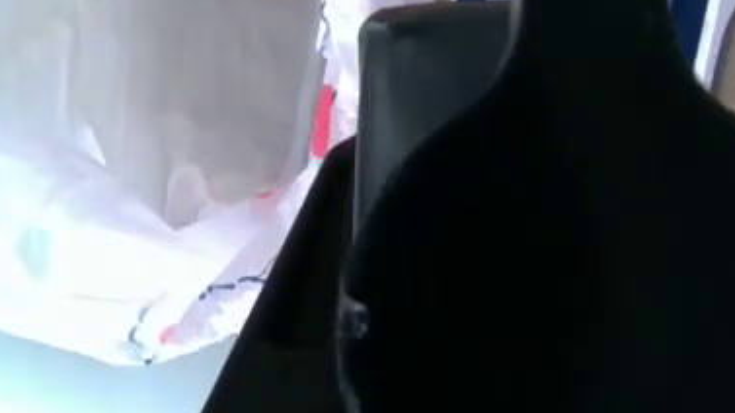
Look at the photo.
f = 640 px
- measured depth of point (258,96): 0.362 m
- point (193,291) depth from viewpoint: 0.276 m
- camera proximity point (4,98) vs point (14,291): point (14,291)
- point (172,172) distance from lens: 0.382 m
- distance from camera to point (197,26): 0.384 m
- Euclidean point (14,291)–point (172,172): 0.120 m
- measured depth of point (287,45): 0.351 m
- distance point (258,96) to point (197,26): 0.064 m
